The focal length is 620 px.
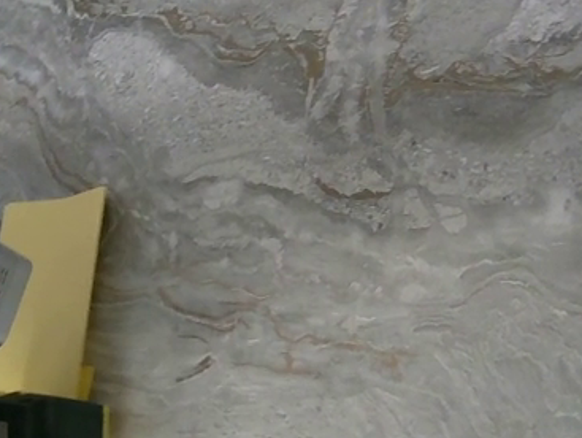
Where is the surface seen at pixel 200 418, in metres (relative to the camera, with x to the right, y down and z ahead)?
(-0.045, 0.099, 0.308)

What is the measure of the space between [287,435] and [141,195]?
0.159 meters

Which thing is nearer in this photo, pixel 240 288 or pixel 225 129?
pixel 240 288

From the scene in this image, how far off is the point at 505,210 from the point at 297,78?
0.134 m

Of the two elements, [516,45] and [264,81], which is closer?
[516,45]

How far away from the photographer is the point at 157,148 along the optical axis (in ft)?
1.198

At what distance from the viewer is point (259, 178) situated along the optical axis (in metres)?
0.329

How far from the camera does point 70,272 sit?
362mm

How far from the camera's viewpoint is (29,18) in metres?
0.444

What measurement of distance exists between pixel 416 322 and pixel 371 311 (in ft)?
0.072

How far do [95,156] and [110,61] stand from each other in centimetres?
6.2

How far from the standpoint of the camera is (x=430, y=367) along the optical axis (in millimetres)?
265

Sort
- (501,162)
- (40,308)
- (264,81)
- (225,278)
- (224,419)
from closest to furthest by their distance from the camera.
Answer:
(501,162)
(224,419)
(225,278)
(264,81)
(40,308)

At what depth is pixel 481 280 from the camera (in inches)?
10.42

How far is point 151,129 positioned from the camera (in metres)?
0.371

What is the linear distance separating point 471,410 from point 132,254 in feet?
0.662

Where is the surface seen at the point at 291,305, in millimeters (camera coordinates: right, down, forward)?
(0, 42, 302)

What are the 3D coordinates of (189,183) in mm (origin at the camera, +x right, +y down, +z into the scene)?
(-55, -19, 349)

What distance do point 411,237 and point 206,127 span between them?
13.7cm

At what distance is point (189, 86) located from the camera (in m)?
0.366

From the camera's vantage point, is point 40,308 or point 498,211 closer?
point 498,211

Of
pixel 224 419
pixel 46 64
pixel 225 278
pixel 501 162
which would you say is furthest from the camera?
pixel 46 64

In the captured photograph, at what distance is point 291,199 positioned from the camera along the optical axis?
31.8 centimetres
